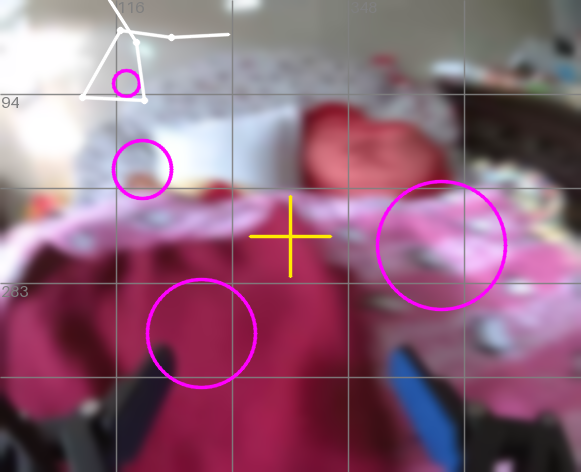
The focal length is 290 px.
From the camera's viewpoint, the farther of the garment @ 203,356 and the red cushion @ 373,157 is the red cushion.
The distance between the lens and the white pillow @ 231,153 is sixty-nine centimetres.
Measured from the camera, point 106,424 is five centimetres away.
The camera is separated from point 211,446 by fourteen centimetres.
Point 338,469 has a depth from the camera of twelve centimetres.
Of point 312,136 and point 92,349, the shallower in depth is point 92,349.
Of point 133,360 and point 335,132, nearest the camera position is point 133,360.
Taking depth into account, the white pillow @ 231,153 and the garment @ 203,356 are fifty-nine centimetres apart.
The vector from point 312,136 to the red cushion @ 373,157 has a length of eighteen centimetres.
